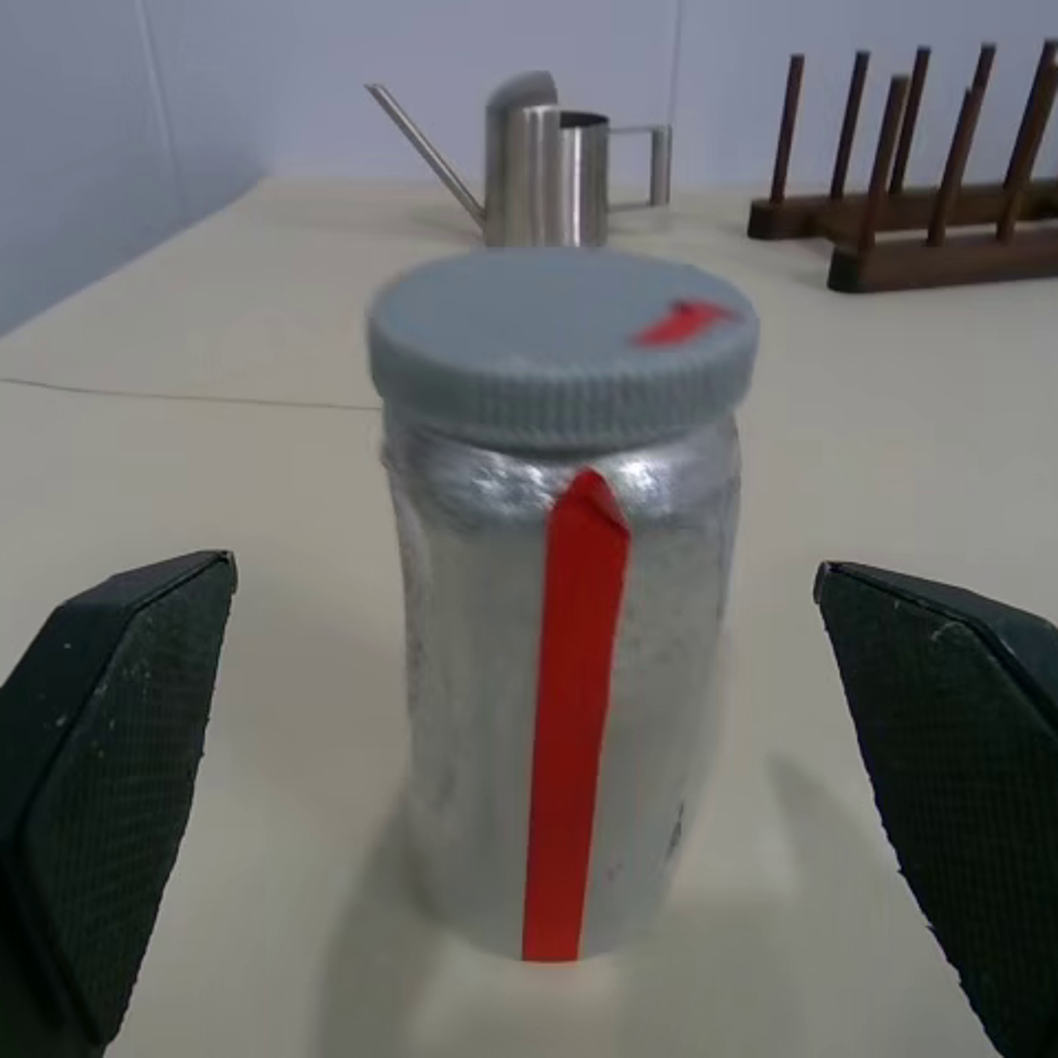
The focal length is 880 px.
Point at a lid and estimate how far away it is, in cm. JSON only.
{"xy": [560, 344], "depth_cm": 9.4}
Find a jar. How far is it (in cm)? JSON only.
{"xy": [560, 662], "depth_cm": 10.3}
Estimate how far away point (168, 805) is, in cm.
8.1
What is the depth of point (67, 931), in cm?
6.3
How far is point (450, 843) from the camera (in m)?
0.14
